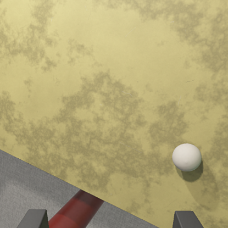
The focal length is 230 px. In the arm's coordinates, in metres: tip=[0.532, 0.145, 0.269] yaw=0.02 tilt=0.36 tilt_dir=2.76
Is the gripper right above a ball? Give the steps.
Ball: pixel (187, 157)
Spot straight below the gripper: (169, 119)
Gap right in the image ≈ 0.032 m
Gap up in the image ≈ -0.047 m
Image right, in the arm's axes = (cos(yaw), sin(yaw)) = (cos(0.02), sin(0.02)) = (1.000, 0.020)
Image up, in the arm's axes = (-sin(yaw), cos(yaw)) = (-0.020, 1.000)
Move = gap right × image right + gap up × image up = 0.032 × (1.000, 0.020) + (-0.047) × (-0.020, 1.000) = (0.033, -0.046) m
Target = tip + move = (0.532, 0.145) + (0.033, -0.046) = (0.565, 0.099) m
Distance to move = √(0.033² + (-0.046)²) = 0.057 m
Lined up (within 0.02 m)? 0.057 ≥ 0.02, so no
